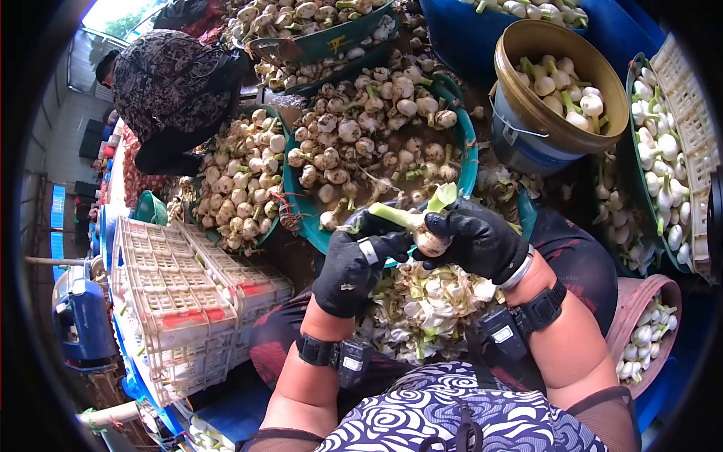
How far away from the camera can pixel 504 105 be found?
40.8 centimetres

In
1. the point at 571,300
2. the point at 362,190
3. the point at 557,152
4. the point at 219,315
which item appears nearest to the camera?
the point at 571,300

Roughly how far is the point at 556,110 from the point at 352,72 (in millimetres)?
621

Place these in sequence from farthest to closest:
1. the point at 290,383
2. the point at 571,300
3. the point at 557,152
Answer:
the point at 557,152 > the point at 290,383 > the point at 571,300

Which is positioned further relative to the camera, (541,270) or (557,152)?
(557,152)

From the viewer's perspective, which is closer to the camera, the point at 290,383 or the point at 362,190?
the point at 290,383

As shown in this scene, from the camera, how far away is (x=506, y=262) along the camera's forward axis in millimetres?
209

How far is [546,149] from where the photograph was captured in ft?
1.29

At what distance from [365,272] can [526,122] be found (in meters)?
0.41

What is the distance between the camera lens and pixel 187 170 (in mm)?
926

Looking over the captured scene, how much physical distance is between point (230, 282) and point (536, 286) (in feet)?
2.31

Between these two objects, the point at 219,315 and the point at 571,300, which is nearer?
the point at 571,300

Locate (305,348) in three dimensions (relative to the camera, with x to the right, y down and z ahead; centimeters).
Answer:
(-8.6, 15.6, 25.2)

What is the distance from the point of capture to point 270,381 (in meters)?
0.30

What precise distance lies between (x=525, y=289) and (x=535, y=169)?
480 millimetres

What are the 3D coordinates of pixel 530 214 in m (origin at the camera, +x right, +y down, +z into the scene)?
(0.449, -0.029, 0.557)

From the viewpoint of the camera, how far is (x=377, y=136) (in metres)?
0.61

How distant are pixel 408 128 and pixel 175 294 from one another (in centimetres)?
78.2

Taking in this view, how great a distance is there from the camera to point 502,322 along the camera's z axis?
0.674ft

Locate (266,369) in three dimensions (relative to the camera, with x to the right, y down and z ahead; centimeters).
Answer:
(-17.4, 23.5, 29.4)

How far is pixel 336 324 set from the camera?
0.26 metres

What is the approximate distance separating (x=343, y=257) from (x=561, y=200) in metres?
0.75

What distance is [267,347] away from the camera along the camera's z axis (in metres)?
0.30
